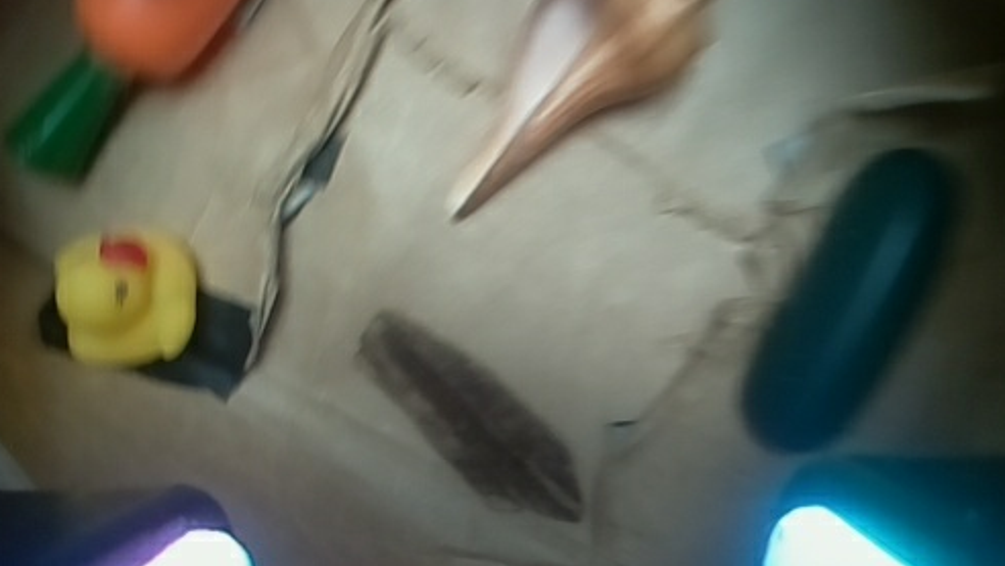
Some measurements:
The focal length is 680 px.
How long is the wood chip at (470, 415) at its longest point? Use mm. 72mm.
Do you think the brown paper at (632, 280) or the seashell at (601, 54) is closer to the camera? The seashell, it seems.
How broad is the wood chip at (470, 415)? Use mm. Around 23mm, I'd say.
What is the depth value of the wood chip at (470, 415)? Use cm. It's roughly 16.6cm from the lens.
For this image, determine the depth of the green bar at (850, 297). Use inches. I'd estimate 5.5in.
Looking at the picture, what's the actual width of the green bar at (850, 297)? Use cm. About 2.6cm.
